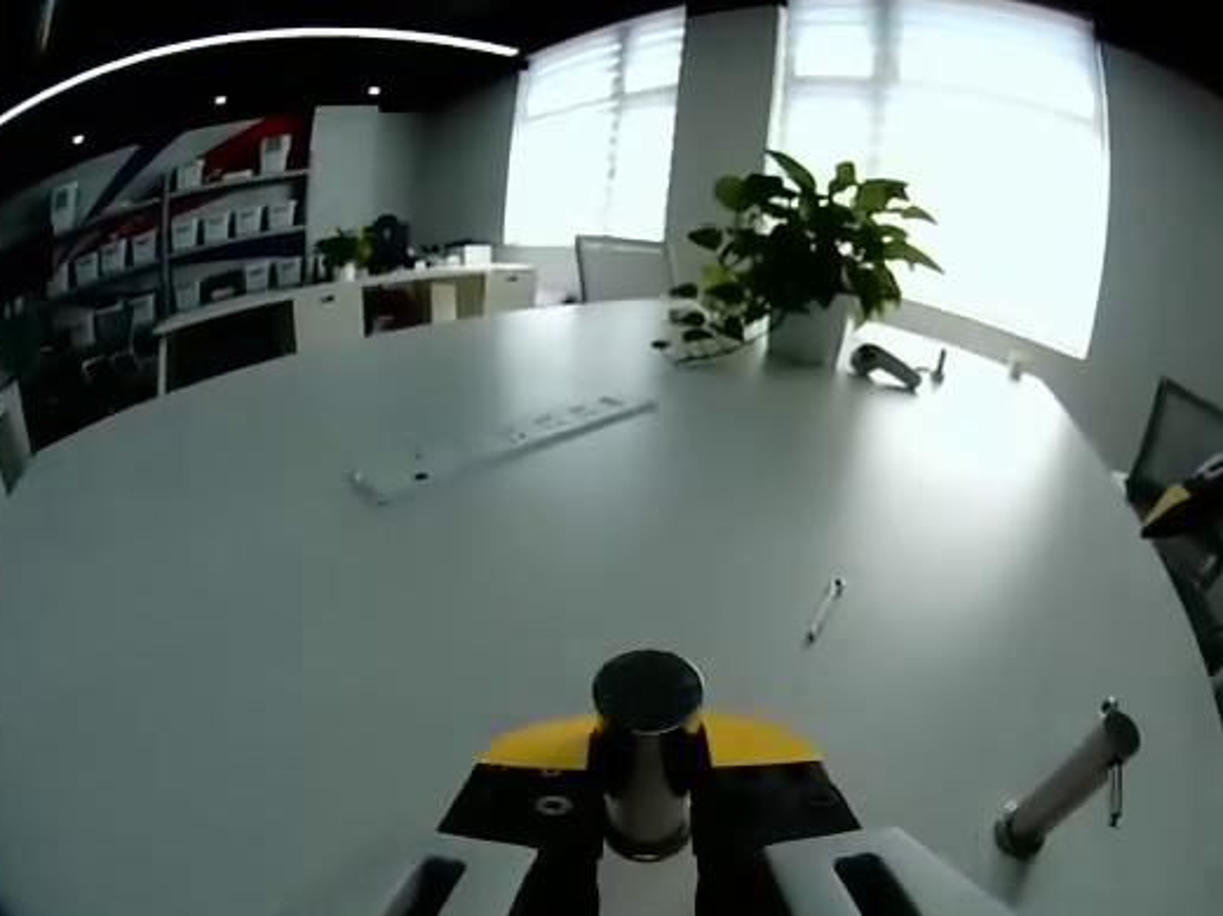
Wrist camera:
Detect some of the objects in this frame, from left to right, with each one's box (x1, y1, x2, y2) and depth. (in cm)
- white storage bin: [244, 261, 270, 294]; 316.4 cm
- white storage bin: [268, 200, 298, 230]; 310.5 cm
- white storage bin: [275, 258, 303, 289]; 338.3 cm
- green potted plant: [315, 228, 371, 282]; 232.1 cm
- white power strip: [352, 397, 655, 505]; 31.6 cm
- mesh office chair: [575, 235, 676, 303]; 150.8 cm
- green potted plant: [671, 150, 941, 366]; 67.4 cm

